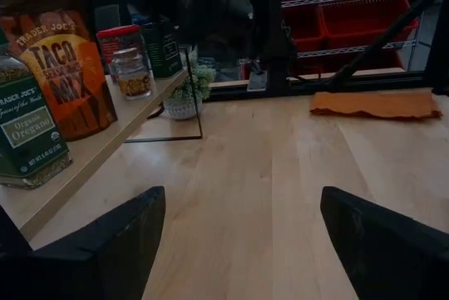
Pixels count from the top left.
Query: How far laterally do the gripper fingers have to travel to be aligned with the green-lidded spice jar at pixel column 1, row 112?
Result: left by 0.149 meters
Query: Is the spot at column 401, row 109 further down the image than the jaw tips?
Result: no
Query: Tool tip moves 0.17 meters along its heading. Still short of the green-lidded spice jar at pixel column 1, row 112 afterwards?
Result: no
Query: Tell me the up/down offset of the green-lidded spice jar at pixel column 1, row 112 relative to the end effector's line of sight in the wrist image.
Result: up by 0.021 meters
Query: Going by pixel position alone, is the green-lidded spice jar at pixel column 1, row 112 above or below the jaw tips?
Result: above
